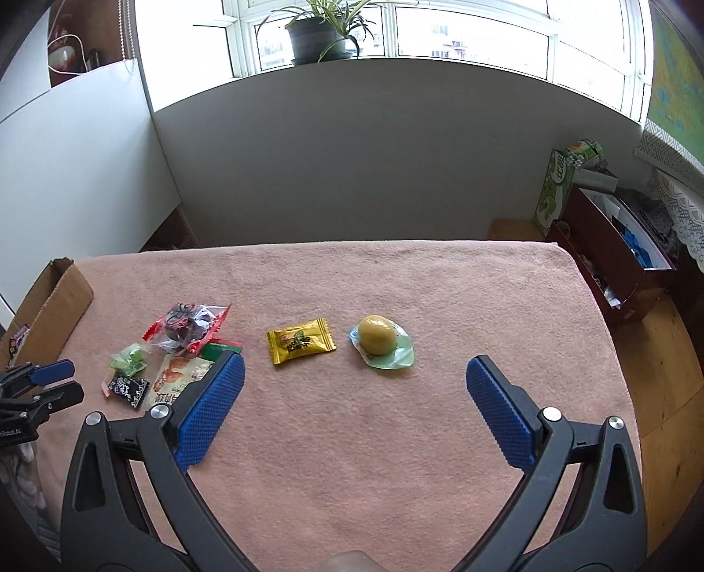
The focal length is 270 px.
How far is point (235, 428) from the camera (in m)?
0.152
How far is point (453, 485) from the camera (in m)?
0.115
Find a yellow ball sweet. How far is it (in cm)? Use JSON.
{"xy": [377, 334], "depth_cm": 18.0}
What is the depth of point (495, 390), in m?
0.079
